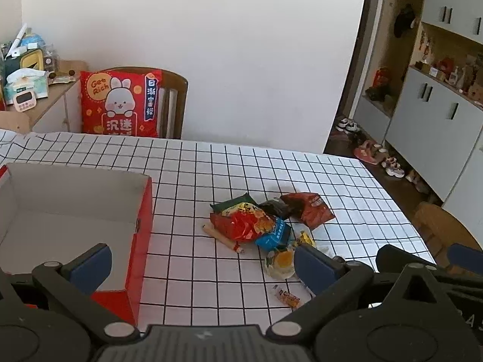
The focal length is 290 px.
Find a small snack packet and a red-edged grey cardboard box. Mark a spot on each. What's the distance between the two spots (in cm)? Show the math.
Small snack packet: pixel (308, 206), depth ≈ 51.2 cm
Red-edged grey cardboard box: pixel (35, 215), depth ≈ 46.7 cm
Gap in the image plane ≈ 51.4 cm
Depth gap = 51.2 - 46.7 = 4.5 cm
Straight-line distance = sqrt(gap in the image plane^2 + depth gap^2) = sqrt(51.4^2 + 4.5^2) = 51.6 cm
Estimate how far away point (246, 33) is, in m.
1.134
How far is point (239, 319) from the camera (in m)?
0.363
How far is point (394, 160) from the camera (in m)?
2.200
